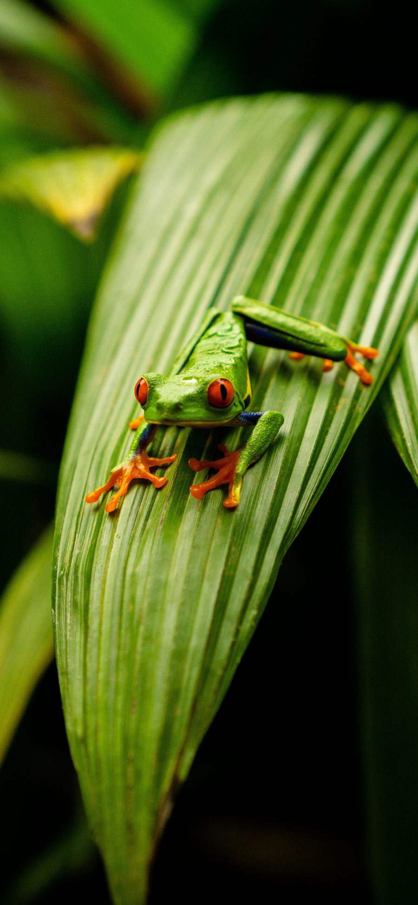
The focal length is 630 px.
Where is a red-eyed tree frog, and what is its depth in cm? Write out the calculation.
Pixel: (222, 391)
Opposite edges: (88, 502), (311, 320)
Apparent span = sqrt((311 - 88)^2 + (502 - 320)^2) = 288 px
Actual span ≈ 4.4 cm
Depth = focal length * actual span / apparent span = 630 * 4.4 / 288 = 9.6 cm
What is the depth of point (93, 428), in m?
0.098
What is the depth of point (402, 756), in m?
0.101
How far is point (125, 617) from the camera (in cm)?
7.4
